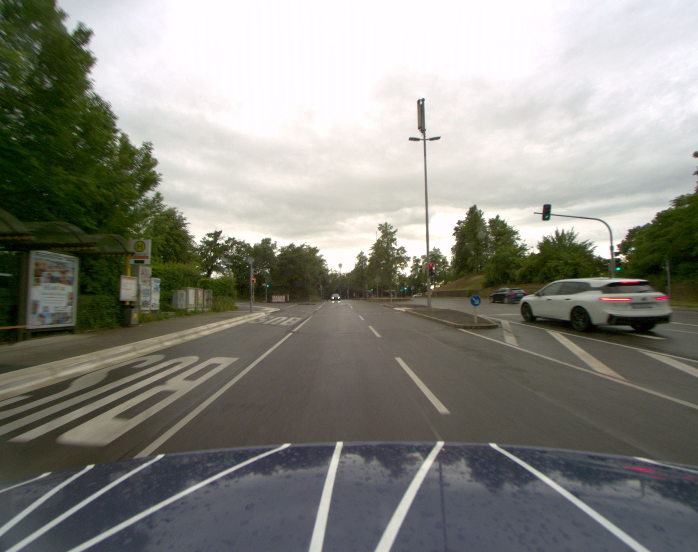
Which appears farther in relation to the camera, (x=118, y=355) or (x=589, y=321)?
(x=589, y=321)

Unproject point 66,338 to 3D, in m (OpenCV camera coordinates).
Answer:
(-8.12, 1.79, 8.21)

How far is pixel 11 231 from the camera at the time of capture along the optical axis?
5.45 meters

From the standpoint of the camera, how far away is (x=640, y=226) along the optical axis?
4328 cm

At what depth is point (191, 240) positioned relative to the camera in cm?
2168

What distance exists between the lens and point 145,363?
6643 mm

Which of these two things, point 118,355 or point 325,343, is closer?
point 118,355

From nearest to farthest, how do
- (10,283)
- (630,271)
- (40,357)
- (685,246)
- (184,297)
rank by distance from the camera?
(40,357)
(10,283)
(184,297)
(685,246)
(630,271)

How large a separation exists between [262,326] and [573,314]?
39.2 feet

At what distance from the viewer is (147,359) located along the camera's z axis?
6991 mm

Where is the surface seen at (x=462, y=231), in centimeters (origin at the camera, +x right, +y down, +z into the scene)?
(2378, -931, 6426)

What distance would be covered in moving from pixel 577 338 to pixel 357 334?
273 inches

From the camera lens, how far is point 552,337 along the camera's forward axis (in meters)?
9.34

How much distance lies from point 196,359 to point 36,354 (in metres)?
3.37

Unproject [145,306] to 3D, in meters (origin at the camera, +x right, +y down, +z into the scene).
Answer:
(-8.55, 1.30, 12.17)

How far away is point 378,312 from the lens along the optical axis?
21.1 meters

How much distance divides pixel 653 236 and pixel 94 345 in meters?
36.4

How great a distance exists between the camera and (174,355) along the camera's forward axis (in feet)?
24.6

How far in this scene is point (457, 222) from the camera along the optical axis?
2639 inches

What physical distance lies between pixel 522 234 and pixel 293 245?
43689 millimetres

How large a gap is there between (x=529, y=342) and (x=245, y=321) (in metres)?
12.3

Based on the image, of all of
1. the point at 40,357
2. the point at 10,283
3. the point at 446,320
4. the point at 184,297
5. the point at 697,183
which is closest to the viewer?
the point at 40,357

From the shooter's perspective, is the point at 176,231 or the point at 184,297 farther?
the point at 176,231
